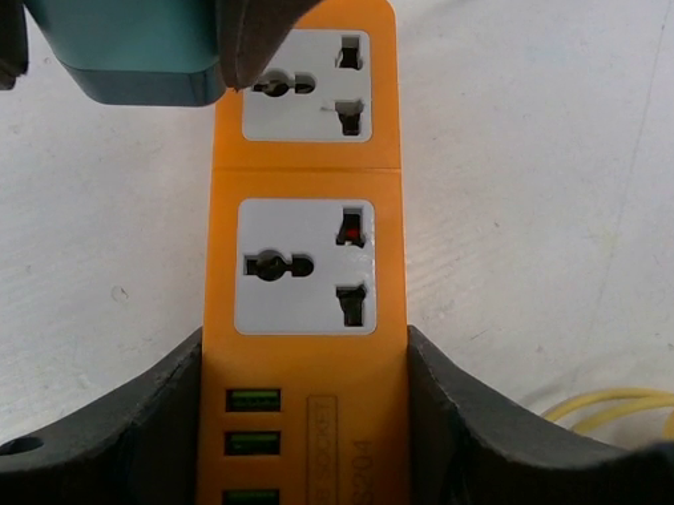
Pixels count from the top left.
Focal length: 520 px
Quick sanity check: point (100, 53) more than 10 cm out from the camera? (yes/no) No.
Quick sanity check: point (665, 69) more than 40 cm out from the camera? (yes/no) No.
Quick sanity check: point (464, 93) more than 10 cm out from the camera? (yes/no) Yes.
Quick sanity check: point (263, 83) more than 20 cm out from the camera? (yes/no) No.
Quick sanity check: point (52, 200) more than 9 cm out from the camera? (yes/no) Yes.
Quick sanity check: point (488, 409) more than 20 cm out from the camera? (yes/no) No.
